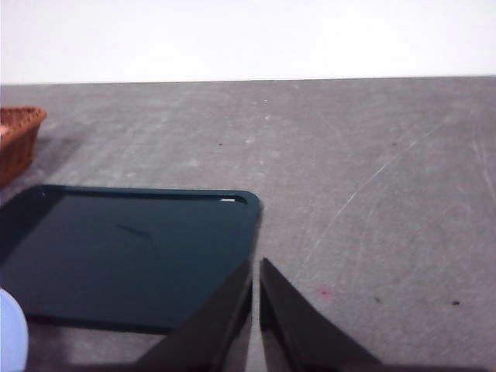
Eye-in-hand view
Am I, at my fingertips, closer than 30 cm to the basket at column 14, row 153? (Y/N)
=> N
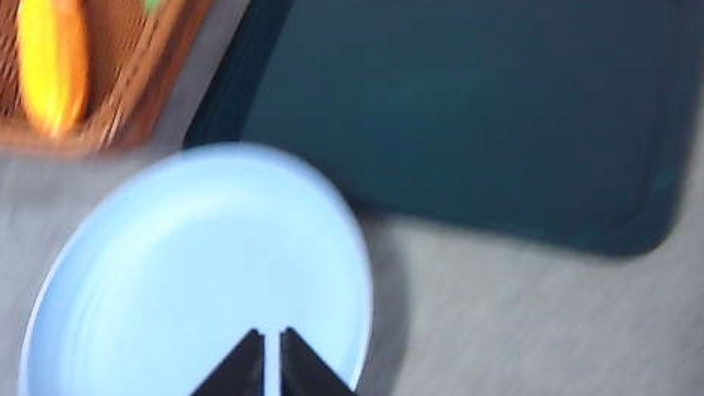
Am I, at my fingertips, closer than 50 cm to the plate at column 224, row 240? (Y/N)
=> Y
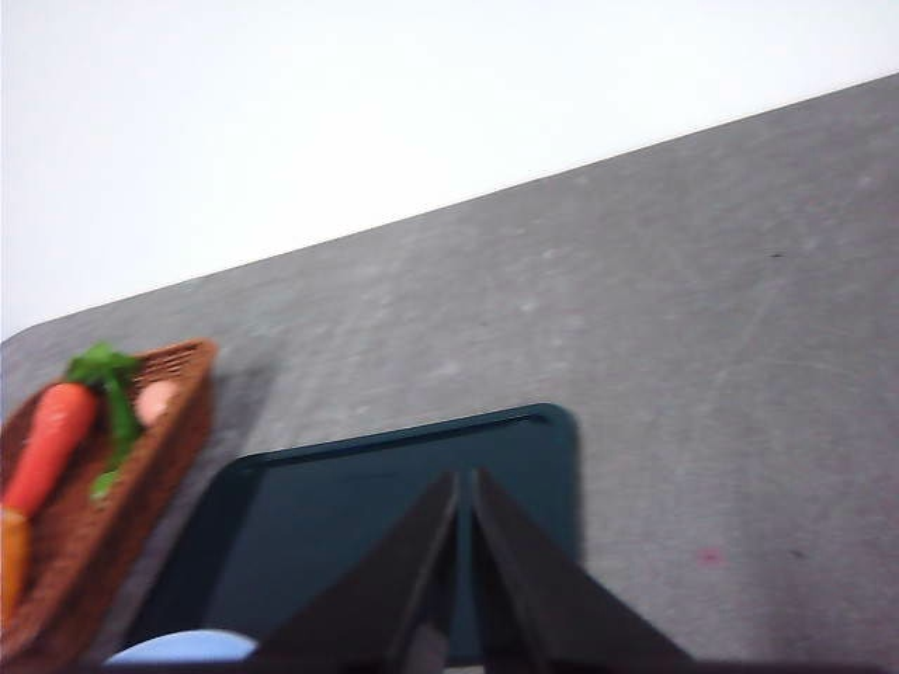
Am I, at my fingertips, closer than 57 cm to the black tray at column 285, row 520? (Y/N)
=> Y
